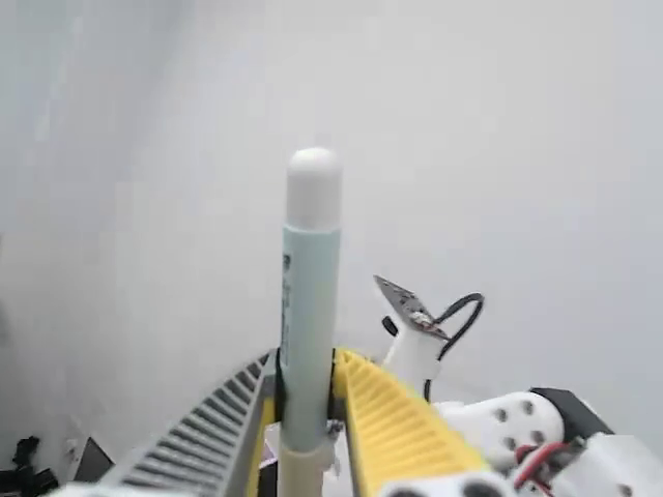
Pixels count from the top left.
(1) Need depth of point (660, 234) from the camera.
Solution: The estimated depth of point (660, 234) from the camera is 42.3 centimeters.
